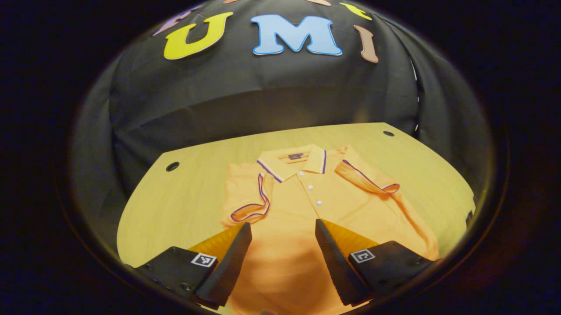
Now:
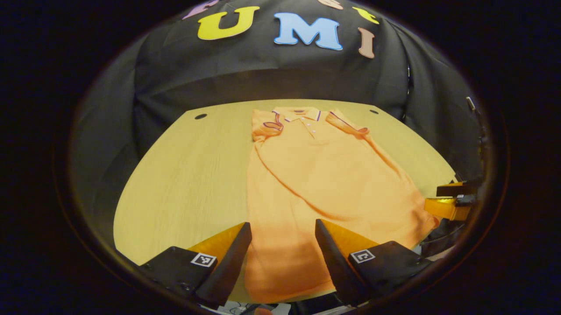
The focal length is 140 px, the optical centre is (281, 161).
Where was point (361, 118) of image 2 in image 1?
[377, 150]
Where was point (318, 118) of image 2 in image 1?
[324, 168]
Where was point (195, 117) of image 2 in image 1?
[167, 167]
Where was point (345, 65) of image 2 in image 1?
[348, 75]
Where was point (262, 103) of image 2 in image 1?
[246, 139]
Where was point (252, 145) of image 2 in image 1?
hidden
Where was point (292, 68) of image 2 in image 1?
[281, 86]
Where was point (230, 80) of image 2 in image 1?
[206, 111]
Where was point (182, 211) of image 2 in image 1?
out of view
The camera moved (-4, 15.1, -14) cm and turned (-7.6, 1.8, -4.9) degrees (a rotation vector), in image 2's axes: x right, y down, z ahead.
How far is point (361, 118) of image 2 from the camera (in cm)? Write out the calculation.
Match in image 1: (377, 150)
Lens distortion: too large to triangulate
Depth by eye ≈ 51.0 cm
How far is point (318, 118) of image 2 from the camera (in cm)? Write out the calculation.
Match in image 1: (324, 168)
Lens distortion: too large to triangulate
Depth by eye ≈ 45.4 cm
